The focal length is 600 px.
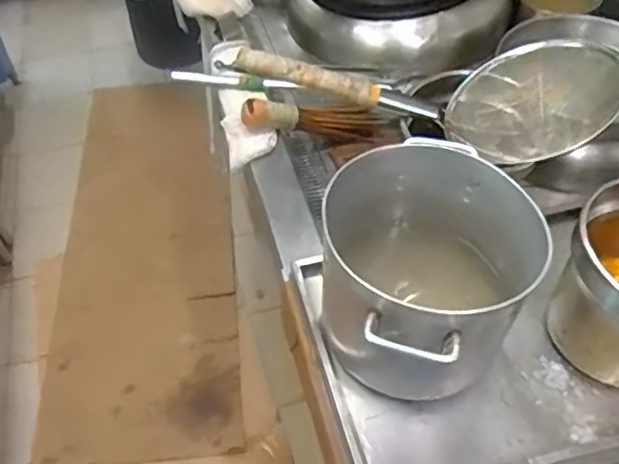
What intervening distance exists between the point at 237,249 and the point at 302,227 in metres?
0.878

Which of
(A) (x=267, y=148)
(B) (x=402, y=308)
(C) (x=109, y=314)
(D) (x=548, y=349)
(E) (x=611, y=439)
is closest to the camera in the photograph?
(B) (x=402, y=308)

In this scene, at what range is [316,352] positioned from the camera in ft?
2.853

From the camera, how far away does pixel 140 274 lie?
1.811 metres

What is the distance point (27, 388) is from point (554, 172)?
142.7 centimetres

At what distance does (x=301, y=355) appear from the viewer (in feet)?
2.974

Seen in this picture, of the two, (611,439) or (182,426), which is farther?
(182,426)

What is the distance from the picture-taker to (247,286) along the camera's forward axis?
1.823m

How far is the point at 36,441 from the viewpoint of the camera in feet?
5.112

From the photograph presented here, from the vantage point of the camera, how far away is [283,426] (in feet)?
5.245

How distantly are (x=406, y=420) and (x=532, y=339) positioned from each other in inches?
9.27

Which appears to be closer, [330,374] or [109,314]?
[330,374]

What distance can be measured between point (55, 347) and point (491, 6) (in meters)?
1.433

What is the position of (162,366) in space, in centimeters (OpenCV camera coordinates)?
(-41.0, 37.5, 164.4)

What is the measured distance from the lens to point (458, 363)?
0.778 metres

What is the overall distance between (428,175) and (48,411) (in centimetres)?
128.2

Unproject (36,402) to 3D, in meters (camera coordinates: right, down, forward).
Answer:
(-0.748, 0.468, 1.596)

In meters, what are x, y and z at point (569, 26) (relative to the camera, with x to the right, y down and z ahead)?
(0.519, -0.412, 1.229)

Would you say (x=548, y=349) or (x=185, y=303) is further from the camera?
(x=185, y=303)

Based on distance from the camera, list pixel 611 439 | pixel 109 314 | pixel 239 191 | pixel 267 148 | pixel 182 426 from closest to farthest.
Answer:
pixel 611 439 → pixel 267 148 → pixel 182 426 → pixel 109 314 → pixel 239 191

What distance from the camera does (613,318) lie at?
78.4 centimetres

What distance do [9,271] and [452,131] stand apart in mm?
1491

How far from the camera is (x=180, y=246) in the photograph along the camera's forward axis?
6.194 ft
